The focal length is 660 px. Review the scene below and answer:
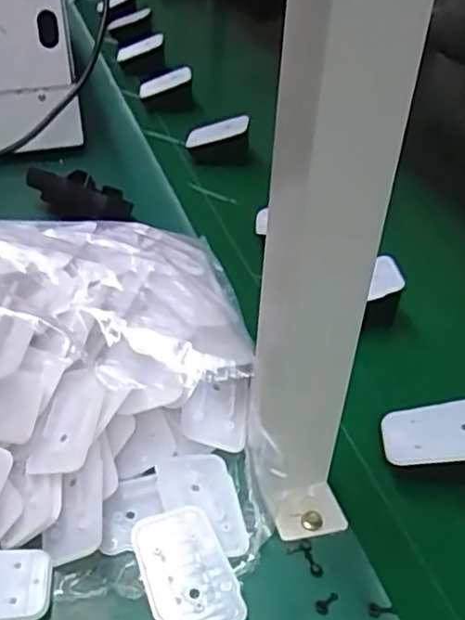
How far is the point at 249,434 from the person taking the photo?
1.341ft

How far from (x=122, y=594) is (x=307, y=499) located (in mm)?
120

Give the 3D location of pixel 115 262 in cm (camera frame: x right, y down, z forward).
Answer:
(-7.6, -2.9, 42.7)

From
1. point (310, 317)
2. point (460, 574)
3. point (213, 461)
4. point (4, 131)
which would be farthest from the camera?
point (4, 131)

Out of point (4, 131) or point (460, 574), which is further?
point (4, 131)

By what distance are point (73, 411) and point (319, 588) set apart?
0.557ft

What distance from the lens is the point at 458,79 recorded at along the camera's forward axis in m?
1.313

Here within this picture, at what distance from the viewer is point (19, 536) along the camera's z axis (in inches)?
13.47

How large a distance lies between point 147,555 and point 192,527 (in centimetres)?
2.9

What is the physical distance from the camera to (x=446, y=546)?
1.218ft

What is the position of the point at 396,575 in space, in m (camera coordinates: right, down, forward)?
(0.090, 0.147, 0.359)

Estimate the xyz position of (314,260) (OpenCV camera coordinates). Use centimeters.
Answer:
(6.0, -3.5, 52.6)

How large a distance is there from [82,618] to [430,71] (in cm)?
125.4

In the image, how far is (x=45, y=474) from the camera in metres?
0.354

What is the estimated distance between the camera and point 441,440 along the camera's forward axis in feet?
1.308

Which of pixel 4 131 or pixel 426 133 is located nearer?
pixel 4 131

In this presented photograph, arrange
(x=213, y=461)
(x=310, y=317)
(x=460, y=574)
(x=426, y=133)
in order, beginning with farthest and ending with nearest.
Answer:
(x=426, y=133), (x=310, y=317), (x=213, y=461), (x=460, y=574)

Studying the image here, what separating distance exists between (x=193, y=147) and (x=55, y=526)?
51.4 centimetres

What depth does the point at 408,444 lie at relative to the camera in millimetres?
404

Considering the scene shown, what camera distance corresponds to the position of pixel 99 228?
1.582 ft

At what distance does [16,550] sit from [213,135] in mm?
541

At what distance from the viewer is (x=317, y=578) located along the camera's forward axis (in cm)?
34.0

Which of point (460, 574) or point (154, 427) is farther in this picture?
point (154, 427)
